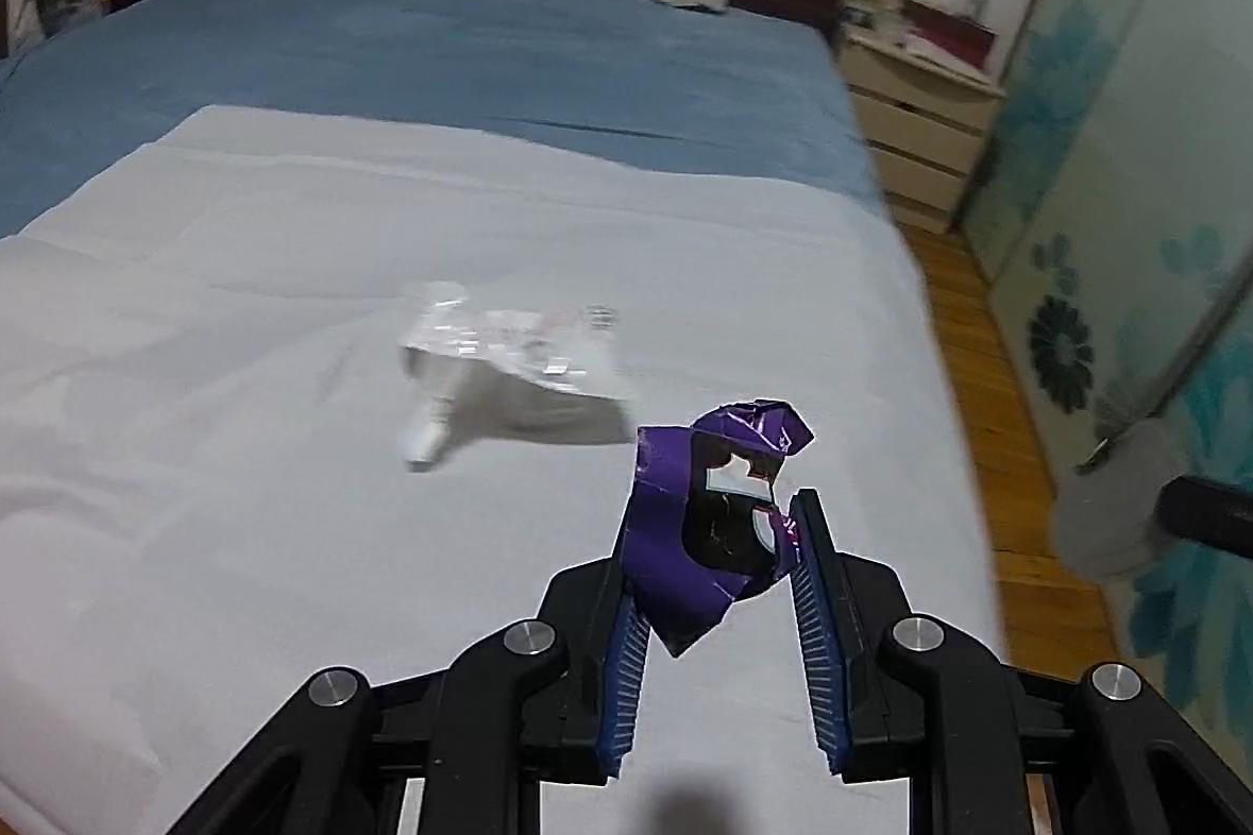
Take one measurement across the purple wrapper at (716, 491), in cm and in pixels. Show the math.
Actual size ~ 4.0 cm
Edge pixels: (694, 641), (729, 405)
Size in the image = sqrt((729 - 694)**2 + (641 - 405)**2) = 239 px
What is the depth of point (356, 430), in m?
0.295
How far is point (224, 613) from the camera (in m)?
0.197
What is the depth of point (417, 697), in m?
0.072
